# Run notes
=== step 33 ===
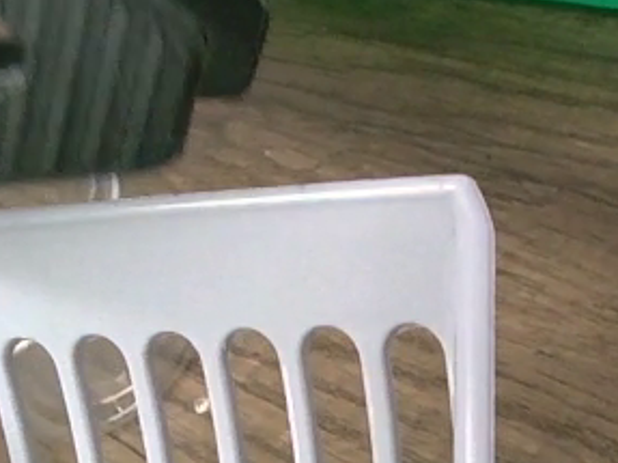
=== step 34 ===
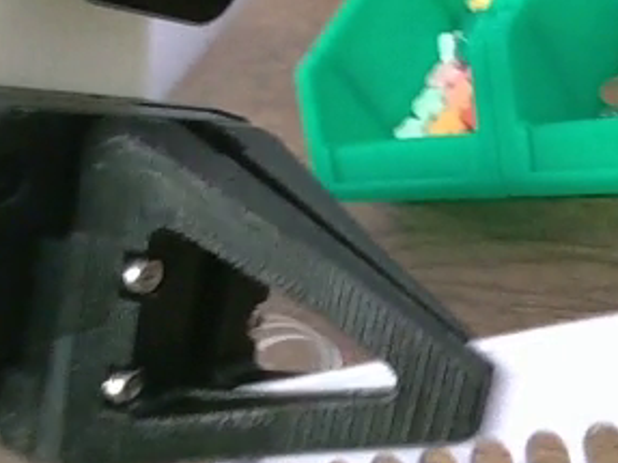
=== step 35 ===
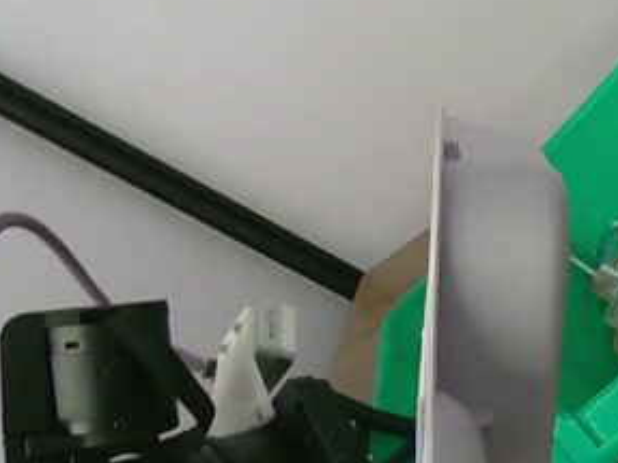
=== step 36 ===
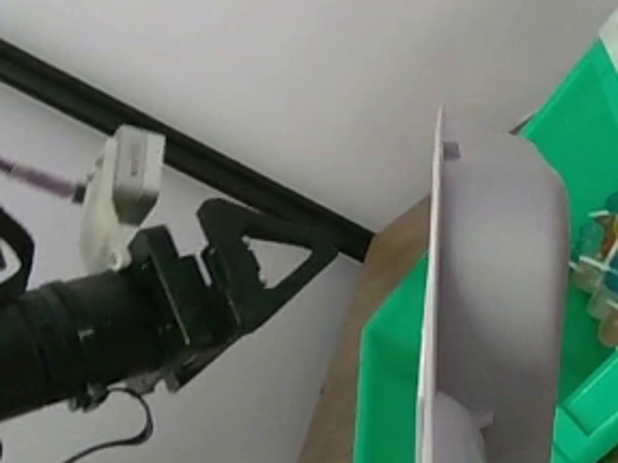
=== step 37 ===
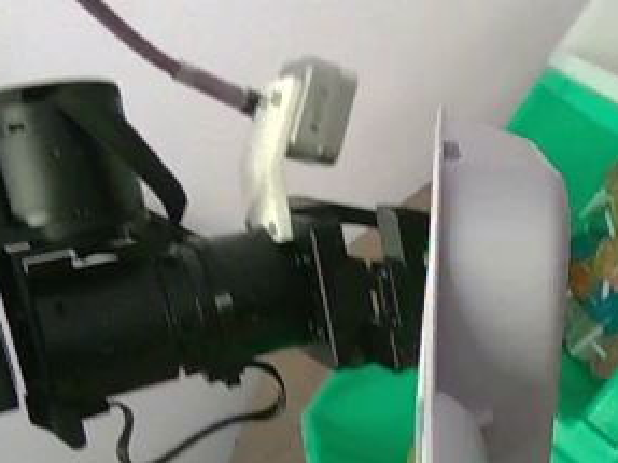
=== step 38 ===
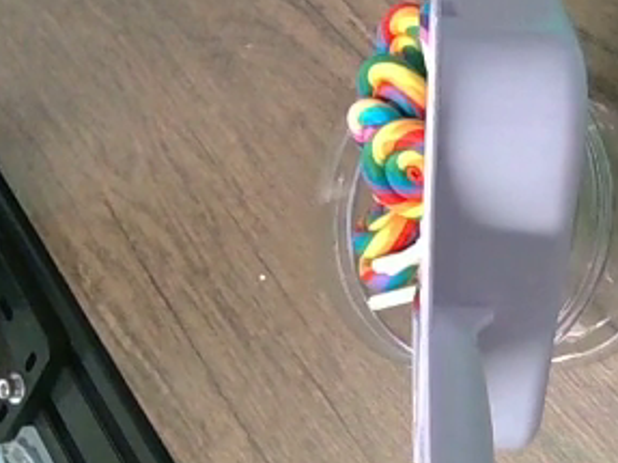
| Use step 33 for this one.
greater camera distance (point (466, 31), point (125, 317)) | point (466, 31) |
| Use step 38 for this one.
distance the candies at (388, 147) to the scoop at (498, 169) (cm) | 7.1 |
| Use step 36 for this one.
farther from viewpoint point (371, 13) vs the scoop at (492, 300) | point (371, 13) |
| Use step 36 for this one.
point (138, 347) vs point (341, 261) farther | point (341, 261) |
